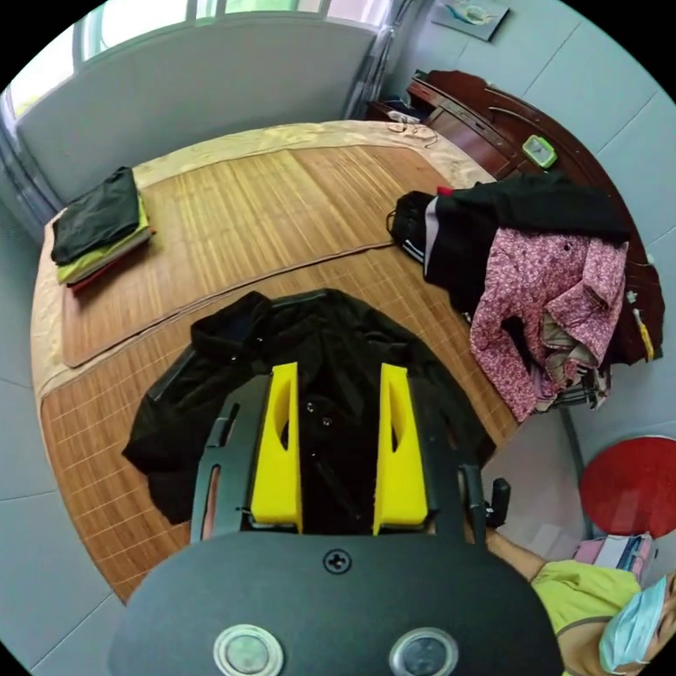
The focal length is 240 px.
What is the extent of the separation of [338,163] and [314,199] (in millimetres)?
314

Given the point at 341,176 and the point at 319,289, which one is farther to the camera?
the point at 341,176

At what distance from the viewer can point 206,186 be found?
732 millimetres

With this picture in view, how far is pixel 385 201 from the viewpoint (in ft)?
2.866

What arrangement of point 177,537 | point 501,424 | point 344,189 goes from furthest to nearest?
point 344,189
point 501,424
point 177,537

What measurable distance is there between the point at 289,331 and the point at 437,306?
466 millimetres

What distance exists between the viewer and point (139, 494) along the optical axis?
1.179 ft

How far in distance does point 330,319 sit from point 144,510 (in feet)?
2.125

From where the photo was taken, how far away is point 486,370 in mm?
672

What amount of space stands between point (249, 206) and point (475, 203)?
71.0 centimetres

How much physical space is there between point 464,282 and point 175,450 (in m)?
0.910

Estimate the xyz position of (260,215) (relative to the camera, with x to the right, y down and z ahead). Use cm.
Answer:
(-24.4, -39.8, 71.5)

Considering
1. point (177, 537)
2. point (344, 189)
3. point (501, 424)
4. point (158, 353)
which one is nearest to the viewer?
point (177, 537)

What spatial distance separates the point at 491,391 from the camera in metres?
0.667

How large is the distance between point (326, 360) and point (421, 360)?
0.251 m

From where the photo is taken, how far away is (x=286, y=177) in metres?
0.818

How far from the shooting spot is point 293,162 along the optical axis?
0.868m

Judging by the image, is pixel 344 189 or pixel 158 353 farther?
pixel 344 189

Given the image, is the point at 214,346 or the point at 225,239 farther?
the point at 225,239

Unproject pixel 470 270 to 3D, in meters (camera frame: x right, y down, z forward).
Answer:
(0.416, -0.224, 0.701)

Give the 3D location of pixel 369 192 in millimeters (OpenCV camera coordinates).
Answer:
(125, -580, 878)

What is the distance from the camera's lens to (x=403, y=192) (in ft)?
3.065

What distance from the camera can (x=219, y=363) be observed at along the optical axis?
1.666 feet
